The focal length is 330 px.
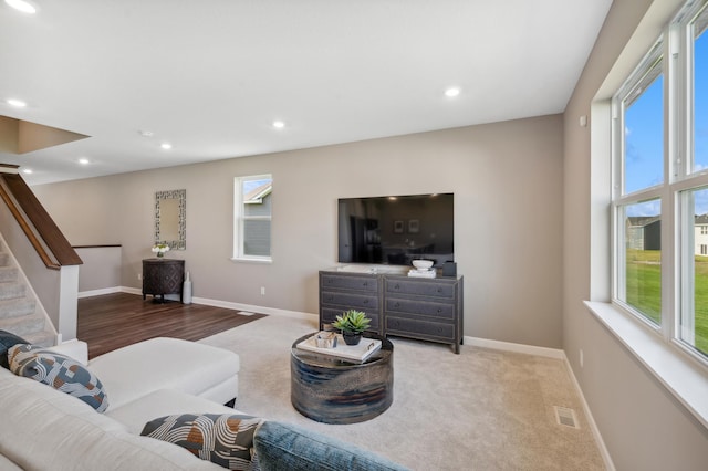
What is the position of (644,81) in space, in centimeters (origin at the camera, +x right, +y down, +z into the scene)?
(154, -82, 172)

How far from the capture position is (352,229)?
4277mm

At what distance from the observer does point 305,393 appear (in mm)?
2203

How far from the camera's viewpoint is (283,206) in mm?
4863

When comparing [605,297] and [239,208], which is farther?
[239,208]

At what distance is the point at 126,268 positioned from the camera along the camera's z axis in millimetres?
6676

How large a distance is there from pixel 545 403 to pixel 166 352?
108 inches

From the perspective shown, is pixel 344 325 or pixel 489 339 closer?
pixel 344 325

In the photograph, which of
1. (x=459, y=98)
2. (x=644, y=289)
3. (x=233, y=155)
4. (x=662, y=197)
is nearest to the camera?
(x=662, y=197)

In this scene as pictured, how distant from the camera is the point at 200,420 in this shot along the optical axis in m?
0.90

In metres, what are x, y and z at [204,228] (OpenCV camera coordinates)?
(-2.60, -0.12, 5.64)

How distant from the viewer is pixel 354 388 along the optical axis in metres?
2.15

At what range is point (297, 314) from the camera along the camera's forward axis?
187 inches

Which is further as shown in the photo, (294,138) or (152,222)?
(152,222)

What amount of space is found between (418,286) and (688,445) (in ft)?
8.19

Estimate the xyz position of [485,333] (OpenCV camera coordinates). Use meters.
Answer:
(1.45, 1.09, 3.61)

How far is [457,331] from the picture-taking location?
3.37 metres

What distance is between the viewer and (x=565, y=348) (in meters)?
3.13

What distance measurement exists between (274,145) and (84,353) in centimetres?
320

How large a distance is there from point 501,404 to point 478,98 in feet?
8.31

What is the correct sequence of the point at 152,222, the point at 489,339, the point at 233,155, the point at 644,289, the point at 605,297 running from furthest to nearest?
the point at 152,222, the point at 233,155, the point at 489,339, the point at 605,297, the point at 644,289

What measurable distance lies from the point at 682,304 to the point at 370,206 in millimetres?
3096

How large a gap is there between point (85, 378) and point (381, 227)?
10.3 ft
